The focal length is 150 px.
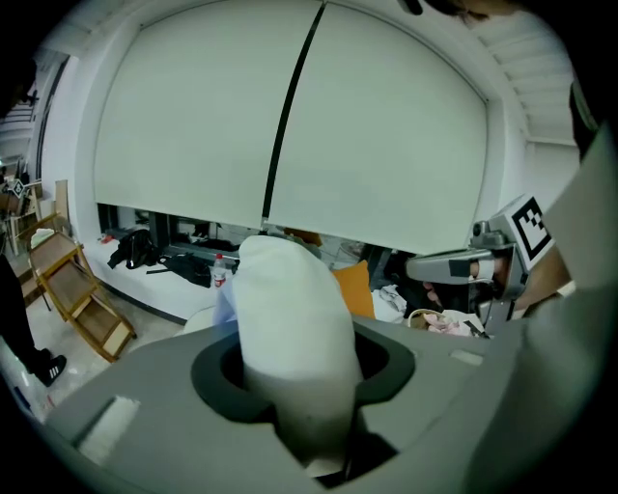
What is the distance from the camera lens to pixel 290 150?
65.2cm

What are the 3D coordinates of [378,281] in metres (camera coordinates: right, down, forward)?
(0.552, 0.277, 1.068)

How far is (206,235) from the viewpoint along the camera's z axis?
1227 millimetres

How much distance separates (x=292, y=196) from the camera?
73.3 cm

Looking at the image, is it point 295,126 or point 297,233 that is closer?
point 295,126

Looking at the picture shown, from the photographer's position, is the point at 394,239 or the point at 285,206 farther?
the point at 394,239

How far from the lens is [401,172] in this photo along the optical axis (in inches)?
28.94

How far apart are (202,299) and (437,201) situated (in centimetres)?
164.8

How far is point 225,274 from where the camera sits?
2.429ft

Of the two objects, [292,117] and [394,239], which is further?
[394,239]

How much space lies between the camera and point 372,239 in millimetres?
864

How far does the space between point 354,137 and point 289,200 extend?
49.3 cm

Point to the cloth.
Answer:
[291, 319]

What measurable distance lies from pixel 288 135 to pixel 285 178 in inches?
8.64

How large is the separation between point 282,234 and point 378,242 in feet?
2.885

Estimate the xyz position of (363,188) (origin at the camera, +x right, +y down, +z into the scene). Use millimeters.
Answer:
(310, -322, 752)

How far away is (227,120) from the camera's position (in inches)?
21.64

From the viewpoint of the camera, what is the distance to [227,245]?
3.935 feet
